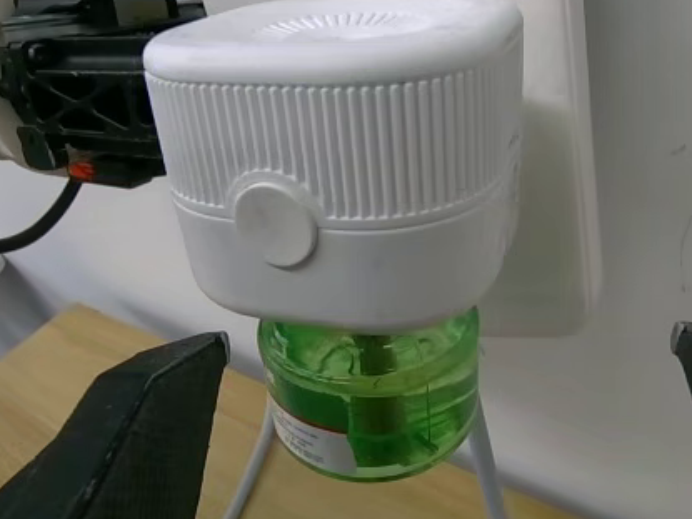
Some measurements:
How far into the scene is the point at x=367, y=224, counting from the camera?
8.4 cm

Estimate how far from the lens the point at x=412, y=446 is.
12.2 cm

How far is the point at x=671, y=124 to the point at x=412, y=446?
12.5 cm

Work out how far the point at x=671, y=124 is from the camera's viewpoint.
18.2 cm

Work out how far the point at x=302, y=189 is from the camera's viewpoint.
8.4 cm

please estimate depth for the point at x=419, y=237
8.5 cm

